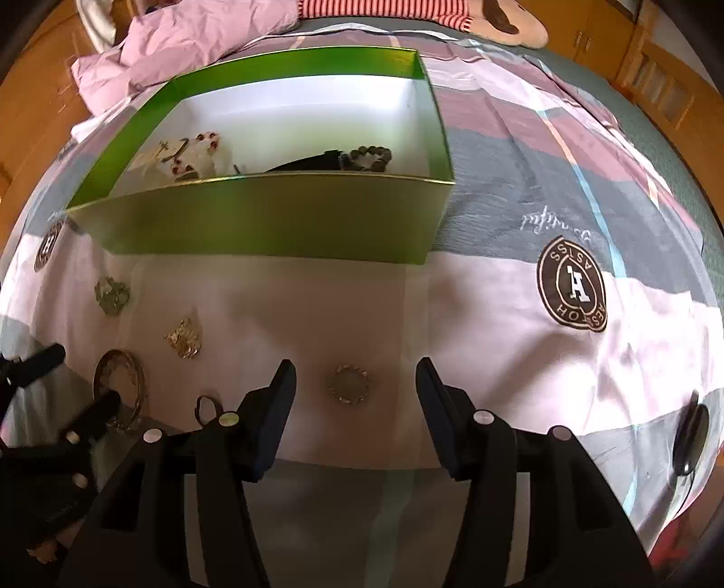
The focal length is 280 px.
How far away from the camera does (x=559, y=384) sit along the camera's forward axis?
130 mm

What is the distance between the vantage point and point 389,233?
0.143 m

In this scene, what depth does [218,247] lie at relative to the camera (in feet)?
0.541

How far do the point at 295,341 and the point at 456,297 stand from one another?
9.8cm

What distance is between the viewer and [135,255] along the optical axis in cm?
17.7

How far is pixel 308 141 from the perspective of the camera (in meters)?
0.221

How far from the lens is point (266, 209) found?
0.129 m

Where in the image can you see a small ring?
[349,383]

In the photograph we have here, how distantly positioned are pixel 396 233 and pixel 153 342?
0.171 metres

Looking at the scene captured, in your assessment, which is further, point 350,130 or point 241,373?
point 350,130

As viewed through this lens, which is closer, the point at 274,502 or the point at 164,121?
the point at 274,502

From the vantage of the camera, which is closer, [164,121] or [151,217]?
[151,217]

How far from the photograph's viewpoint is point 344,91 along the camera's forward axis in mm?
231

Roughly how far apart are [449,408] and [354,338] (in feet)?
0.259

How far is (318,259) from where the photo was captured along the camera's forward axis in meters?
0.172

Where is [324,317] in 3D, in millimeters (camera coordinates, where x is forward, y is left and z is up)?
(158, 19, -13)

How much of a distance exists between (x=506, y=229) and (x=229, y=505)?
0.218 m

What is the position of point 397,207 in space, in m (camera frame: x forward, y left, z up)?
(0.123, -0.018, 0.040)
